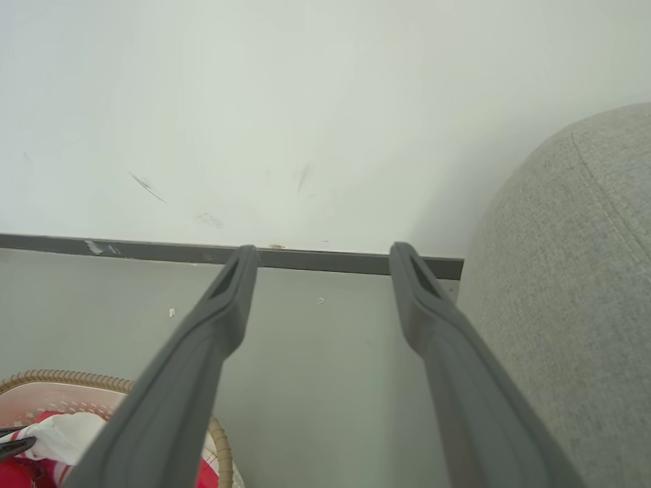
Is pixel (x=316, y=112) less than 57cm from the camera?
(a) Yes
(b) No
(a) Yes
Depth of pixel (x=488, y=297) from the viewer?
(a) 41.4cm
(b) 22.1cm
(c) 77.5cm
(b) 22.1cm
Can you tell how far pixel (x=55, y=200) is from the camera?
(a) 42.9cm
(b) 90.0cm
(c) 188.7cm
(a) 42.9cm
Does pixel (x=150, y=55) fall at a range of less than 70cm from the camera?
(a) Yes
(b) No
(a) Yes
Would pixel (x=520, y=115) be farther from the viewpoint than pixel (x=614, y=348)?
(a) No
(b) Yes
(b) Yes
